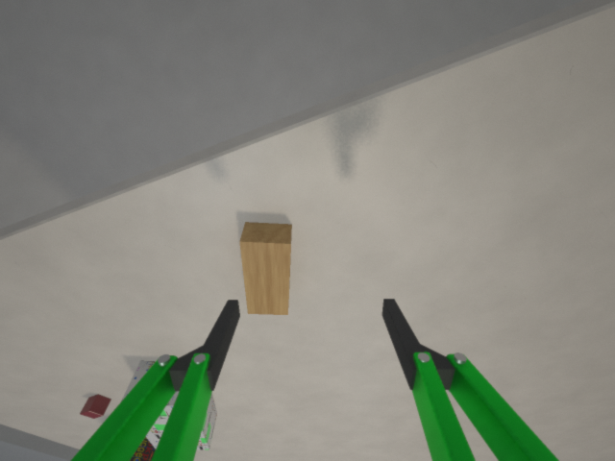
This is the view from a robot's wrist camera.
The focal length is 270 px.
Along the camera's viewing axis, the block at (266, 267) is 9.1 inches out.
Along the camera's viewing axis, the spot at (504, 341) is 14.0 inches out.
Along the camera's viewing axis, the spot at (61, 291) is 11.3 inches out.
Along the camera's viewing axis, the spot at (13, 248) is 9.8 inches out.
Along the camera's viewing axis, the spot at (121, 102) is 39.5 inches out.
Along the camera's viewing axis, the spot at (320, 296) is 11.7 inches out.
